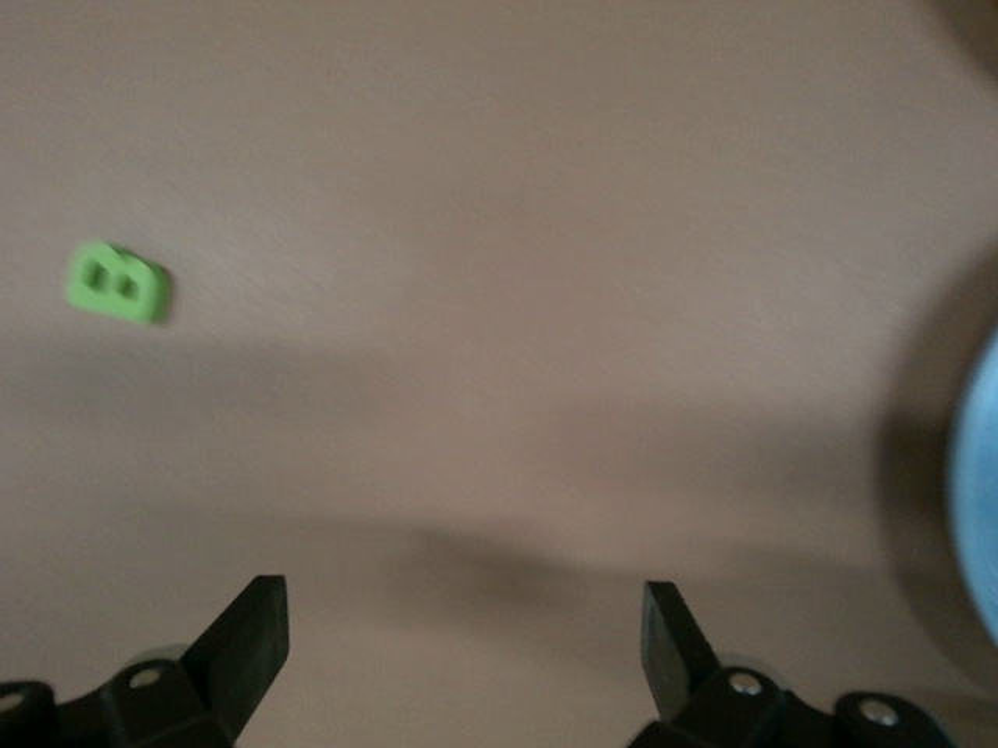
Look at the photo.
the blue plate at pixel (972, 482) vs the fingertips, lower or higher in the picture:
higher
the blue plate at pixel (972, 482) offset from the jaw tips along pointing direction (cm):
4
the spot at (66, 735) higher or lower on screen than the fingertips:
lower
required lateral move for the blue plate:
right
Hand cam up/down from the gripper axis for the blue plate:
up
